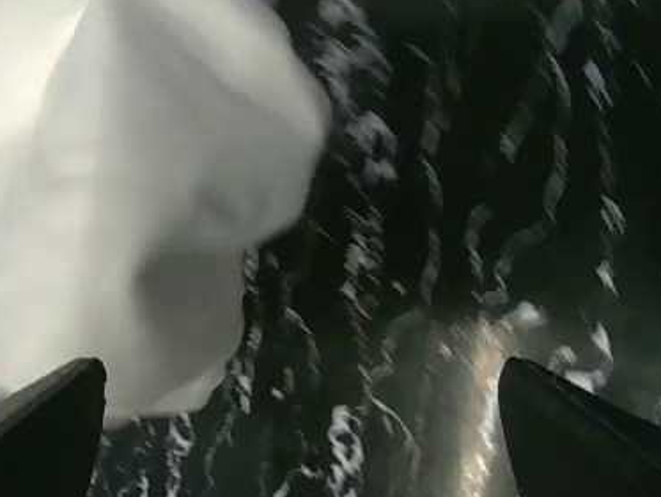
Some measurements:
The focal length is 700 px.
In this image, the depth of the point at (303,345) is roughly 47.8cm.
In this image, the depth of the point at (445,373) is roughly 41.8cm.
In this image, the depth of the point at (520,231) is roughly 39.2cm.
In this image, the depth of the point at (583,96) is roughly 37.3cm.
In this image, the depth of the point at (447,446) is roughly 41.7cm.
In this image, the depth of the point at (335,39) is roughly 46.1cm.
